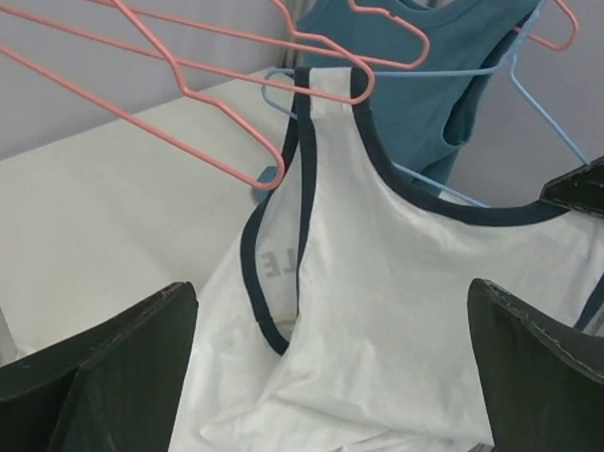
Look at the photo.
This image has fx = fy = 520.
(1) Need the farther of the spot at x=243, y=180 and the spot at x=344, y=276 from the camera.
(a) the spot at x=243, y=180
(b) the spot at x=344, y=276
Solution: a
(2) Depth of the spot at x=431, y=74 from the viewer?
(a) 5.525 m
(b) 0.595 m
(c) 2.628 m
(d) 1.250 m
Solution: b
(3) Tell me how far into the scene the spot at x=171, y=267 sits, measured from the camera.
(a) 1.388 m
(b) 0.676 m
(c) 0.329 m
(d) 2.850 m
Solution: b
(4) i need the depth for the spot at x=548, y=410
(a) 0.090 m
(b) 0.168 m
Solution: a
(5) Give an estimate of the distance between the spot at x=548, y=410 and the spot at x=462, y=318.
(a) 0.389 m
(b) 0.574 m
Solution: a
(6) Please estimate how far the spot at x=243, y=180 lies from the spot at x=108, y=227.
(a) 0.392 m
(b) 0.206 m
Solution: b
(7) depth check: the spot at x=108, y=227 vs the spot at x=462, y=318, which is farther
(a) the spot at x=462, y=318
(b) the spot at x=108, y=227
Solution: b
